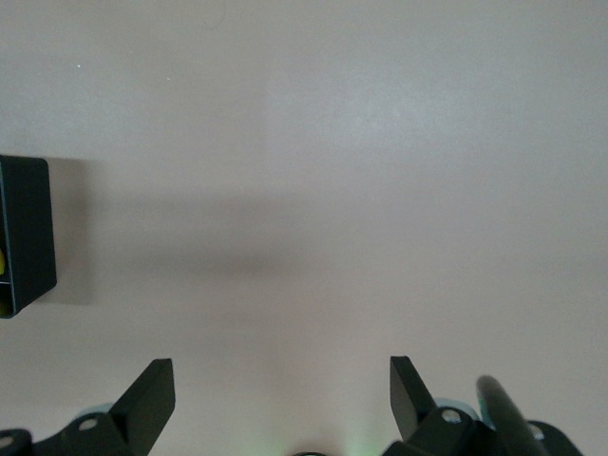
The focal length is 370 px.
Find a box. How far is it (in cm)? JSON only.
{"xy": [27, 234], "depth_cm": 54.5}
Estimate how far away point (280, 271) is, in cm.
61.6
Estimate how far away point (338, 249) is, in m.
0.60
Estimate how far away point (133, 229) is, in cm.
61.0
